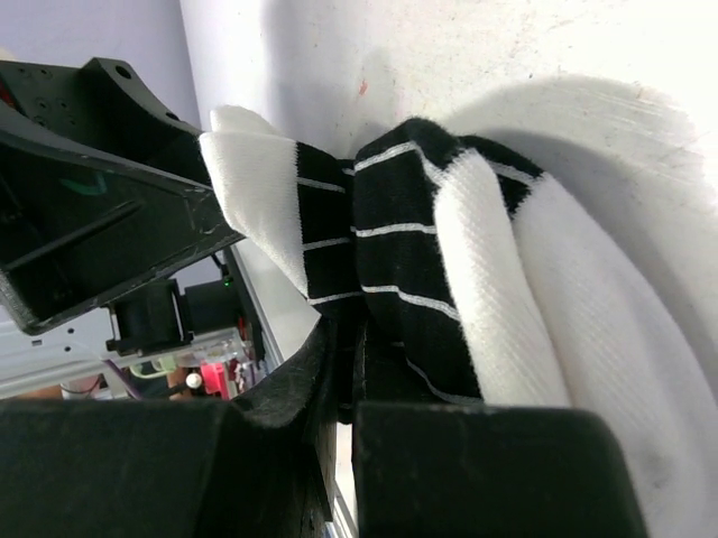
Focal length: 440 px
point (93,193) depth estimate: 15 cm
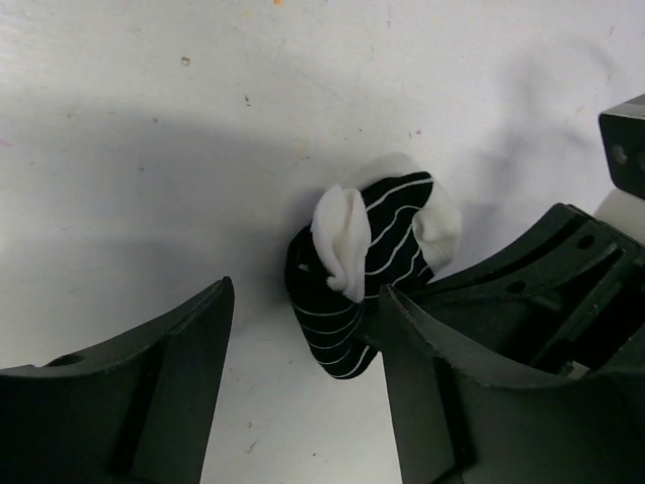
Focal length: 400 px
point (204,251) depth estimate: 16 cm
